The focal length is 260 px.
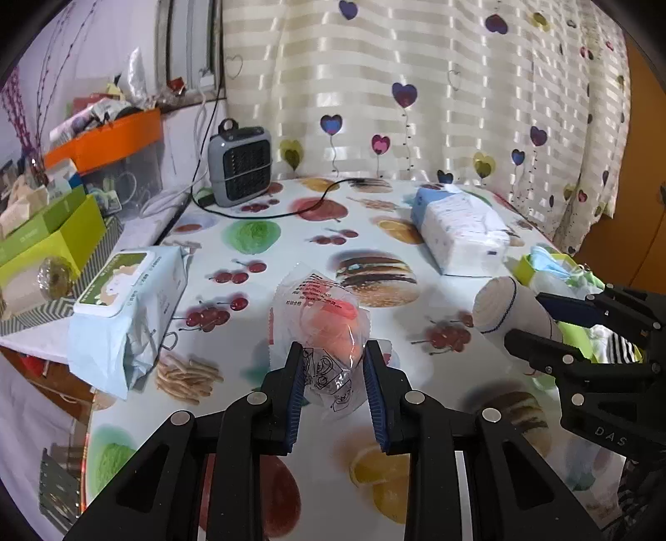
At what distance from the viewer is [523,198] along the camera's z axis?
2.086ft

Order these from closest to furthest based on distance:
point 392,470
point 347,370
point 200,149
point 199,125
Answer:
1. point 347,370
2. point 392,470
3. point 199,125
4. point 200,149

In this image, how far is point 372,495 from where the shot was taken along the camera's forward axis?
12.5 cm

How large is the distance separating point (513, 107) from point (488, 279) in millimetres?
508

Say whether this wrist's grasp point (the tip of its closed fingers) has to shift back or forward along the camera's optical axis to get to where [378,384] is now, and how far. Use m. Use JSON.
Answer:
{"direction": "back", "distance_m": 0.045}

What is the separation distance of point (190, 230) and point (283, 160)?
269 mm

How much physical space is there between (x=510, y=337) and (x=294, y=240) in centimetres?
27.6

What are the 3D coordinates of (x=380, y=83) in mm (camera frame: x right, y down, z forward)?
(101, -422, 414)

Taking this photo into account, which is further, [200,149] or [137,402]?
[200,149]

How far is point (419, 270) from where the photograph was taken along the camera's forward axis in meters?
0.297

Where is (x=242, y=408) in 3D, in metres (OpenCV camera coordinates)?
(-0.029, 0.040, 0.071)

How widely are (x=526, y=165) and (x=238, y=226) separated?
0.809 metres

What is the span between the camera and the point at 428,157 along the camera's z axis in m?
0.544

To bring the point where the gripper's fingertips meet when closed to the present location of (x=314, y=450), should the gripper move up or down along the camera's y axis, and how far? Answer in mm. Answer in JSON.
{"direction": "down", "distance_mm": 81}

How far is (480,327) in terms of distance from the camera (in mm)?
147

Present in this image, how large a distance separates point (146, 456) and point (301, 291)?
0.332 feet

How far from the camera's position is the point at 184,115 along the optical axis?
0.415m

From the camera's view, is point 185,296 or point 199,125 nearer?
point 185,296

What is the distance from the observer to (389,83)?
422 millimetres

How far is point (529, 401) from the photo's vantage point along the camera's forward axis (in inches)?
6.59

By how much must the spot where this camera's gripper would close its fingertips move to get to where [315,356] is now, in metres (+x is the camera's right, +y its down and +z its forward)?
(-0.007, -0.003, -0.022)

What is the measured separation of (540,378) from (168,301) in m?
0.369

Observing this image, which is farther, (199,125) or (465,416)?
(199,125)

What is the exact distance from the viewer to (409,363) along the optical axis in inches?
8.06

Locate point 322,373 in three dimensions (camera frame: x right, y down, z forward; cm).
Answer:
(-0.4, 4.0, 10.8)

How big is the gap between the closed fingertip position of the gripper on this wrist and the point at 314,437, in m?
0.080

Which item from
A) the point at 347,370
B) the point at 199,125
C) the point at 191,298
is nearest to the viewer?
the point at 347,370
